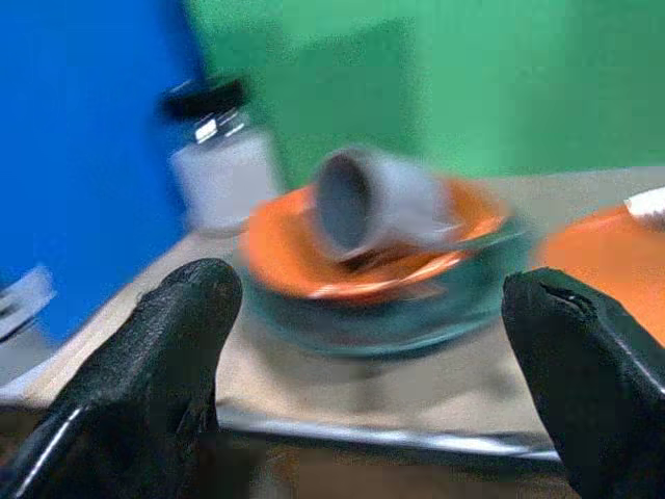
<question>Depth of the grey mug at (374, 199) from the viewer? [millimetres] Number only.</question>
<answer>278</answer>
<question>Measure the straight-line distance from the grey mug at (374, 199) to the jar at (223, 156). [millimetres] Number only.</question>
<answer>214</answer>
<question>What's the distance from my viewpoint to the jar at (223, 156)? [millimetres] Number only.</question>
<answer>428</answer>
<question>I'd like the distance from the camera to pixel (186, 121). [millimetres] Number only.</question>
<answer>405</answer>
